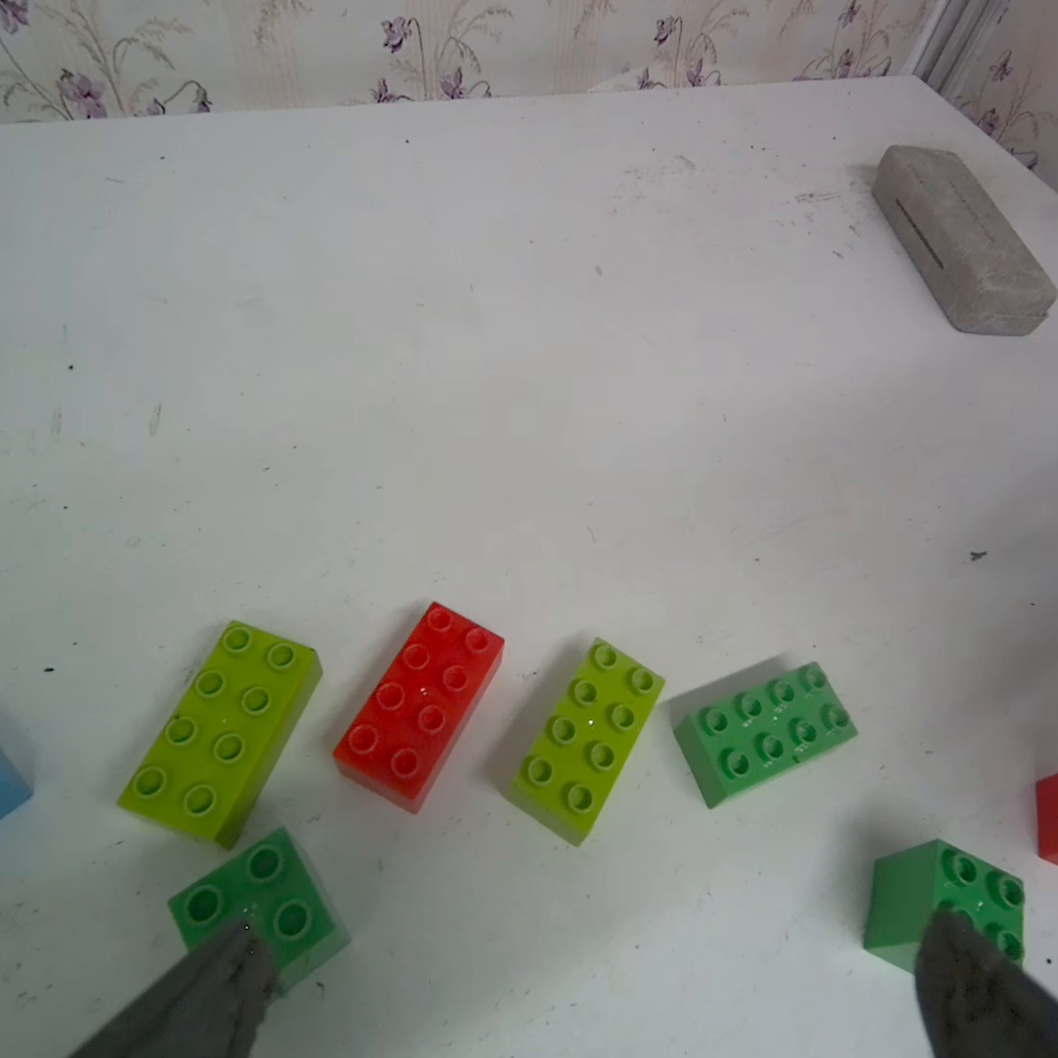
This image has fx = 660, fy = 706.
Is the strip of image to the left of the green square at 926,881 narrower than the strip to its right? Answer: No.
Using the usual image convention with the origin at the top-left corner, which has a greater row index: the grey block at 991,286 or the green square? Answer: The green square.
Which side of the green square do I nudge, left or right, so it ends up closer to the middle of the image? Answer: Right.
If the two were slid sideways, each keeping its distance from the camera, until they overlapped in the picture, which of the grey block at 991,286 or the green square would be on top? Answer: The green square.
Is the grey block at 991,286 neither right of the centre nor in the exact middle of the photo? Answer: No.
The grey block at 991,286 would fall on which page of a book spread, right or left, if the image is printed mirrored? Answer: Left.
